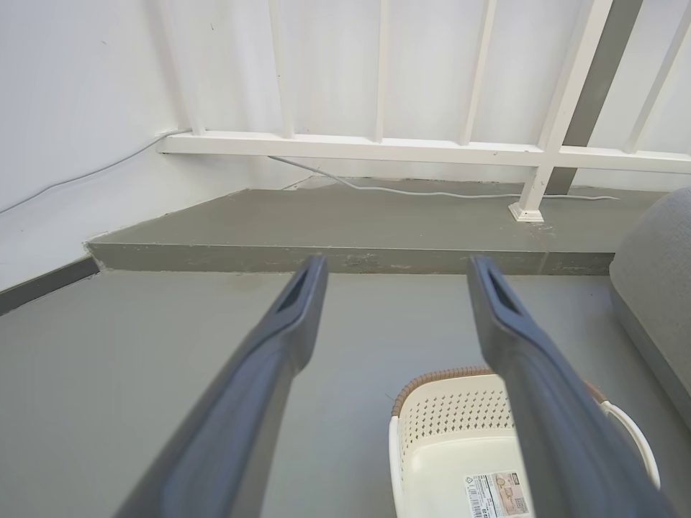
[request] From where this photo was taken, how far away is the raised step at (356, 216) (cm)?
[reply] The raised step at (356, 216) sits about 86.5 cm away.
[request] Give an estimate of the distance between the raised step at (356, 216) and the white railing at (356, 148). Report lengths in cm.
[reply] Looks like 17.5 cm.
[request] Checking: how far is the white railing at (356, 148) from my camera right now (cm)?
[reply] Approximately 75.5 cm.
[request] how far away is the spot at pixel (616, 144) from the spot at pixel (346, 407)
Report lengths in cm.
[reply] About 105.6 cm apart.
[request] What's the as-the-crow-flies distance from the spot at pixel (206, 93) to the spot at pixel (443, 178) (cm)?
[reply] About 66.1 cm, straight-line.
